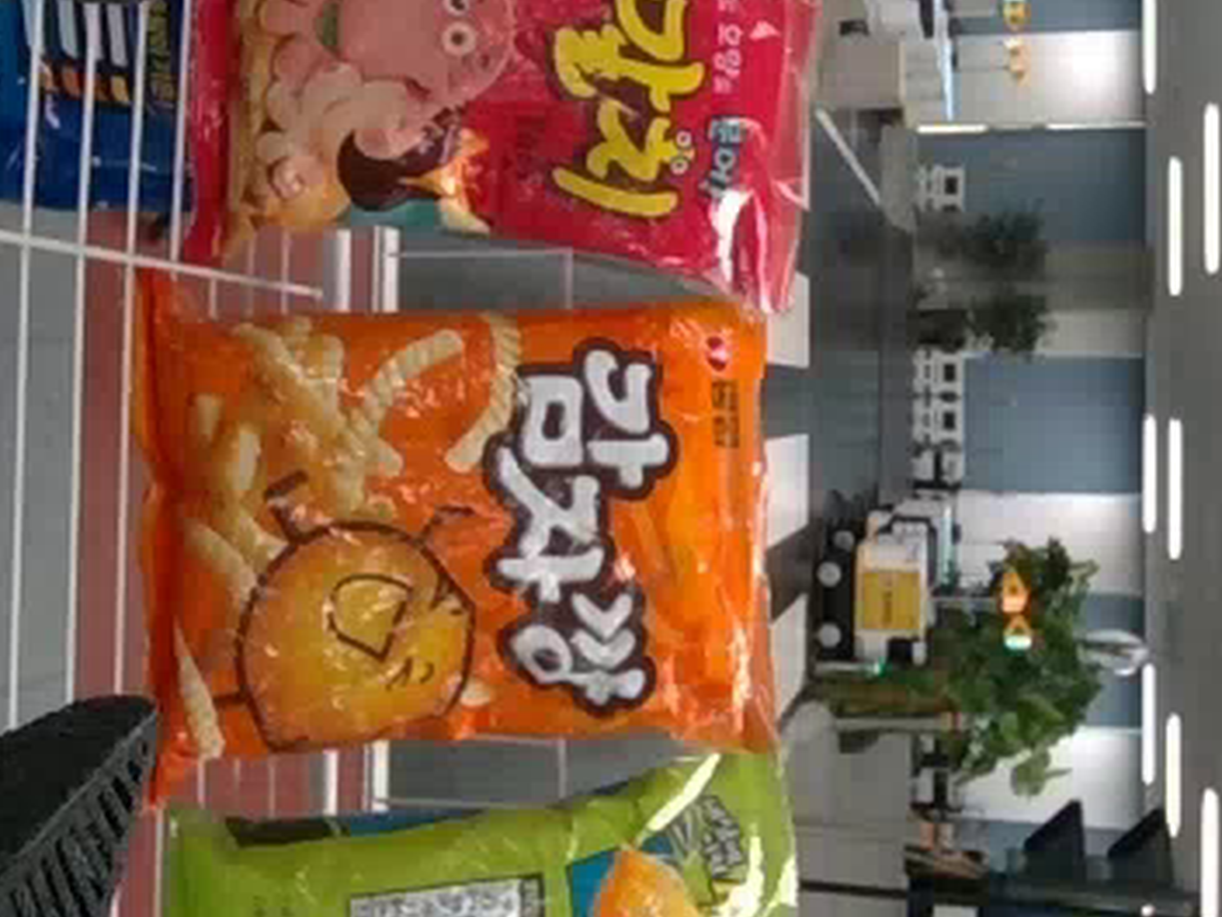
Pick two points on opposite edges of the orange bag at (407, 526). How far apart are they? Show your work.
Actual size ≈ 20.6 cm
Edge pixels: (147, 535), (761, 516)
Size in the image = sqrt((761 - 147)^2 + (535 - 516)^2) = 614 px
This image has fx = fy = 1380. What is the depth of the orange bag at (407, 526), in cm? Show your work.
Depth = focal length * actual size / size in the image = 1380 * 20.6 / 614 = 46.3 cm
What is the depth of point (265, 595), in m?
0.415
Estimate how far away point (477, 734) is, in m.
0.456
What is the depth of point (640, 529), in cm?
46.4
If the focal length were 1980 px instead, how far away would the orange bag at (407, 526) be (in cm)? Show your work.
Depth = focal length * actual size / size in the image = 1980 * 20.6 / 614 = 66.4 cm
